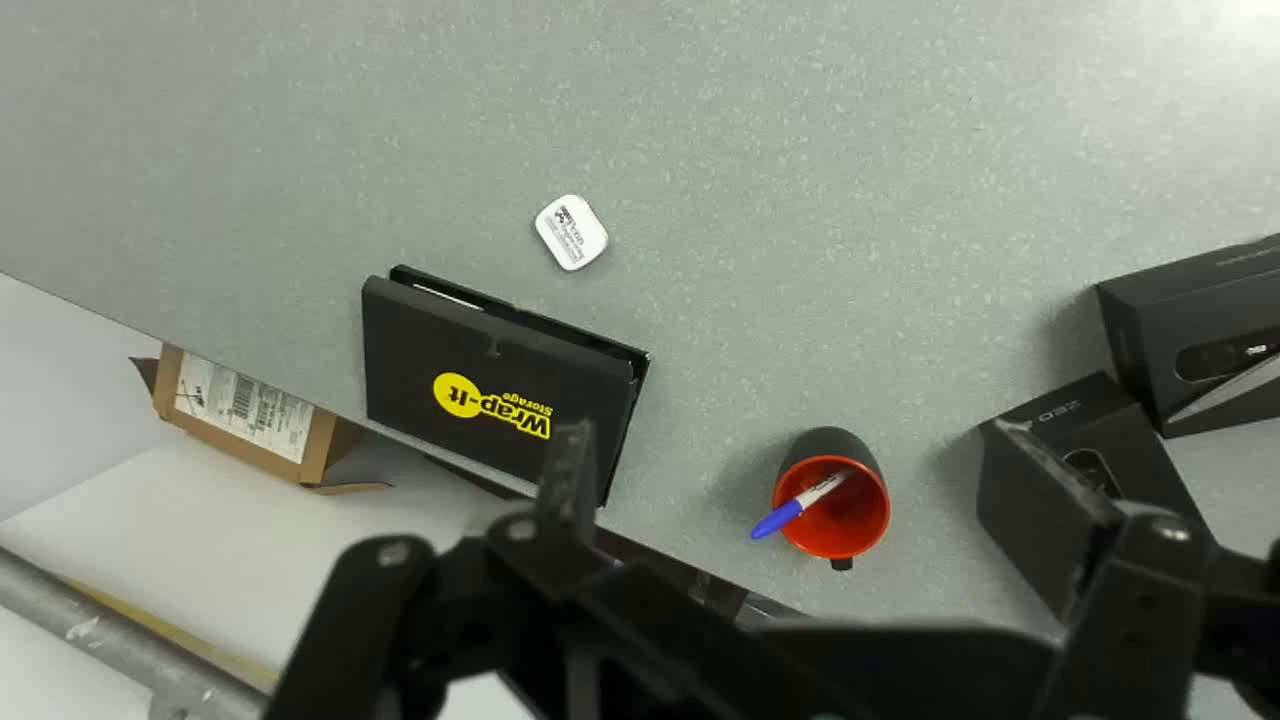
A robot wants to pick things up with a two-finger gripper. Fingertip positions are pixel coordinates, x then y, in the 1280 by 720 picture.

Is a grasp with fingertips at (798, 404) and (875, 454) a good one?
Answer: No

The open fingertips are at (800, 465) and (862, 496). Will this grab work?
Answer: No

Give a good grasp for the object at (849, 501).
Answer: [[782, 435], [834, 465]]

